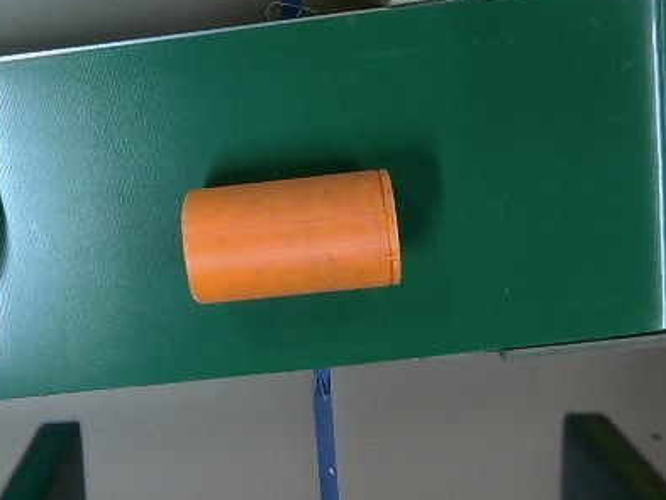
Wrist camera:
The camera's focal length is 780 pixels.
To bring the jaws onto the cylinder at <302, 236> vertically in the wrist view, the gripper should travel 14 millimeters up.
The forward offset of the cylinder at <302, 236> from the gripper's fingertips along the approach axis is 140 millimeters.
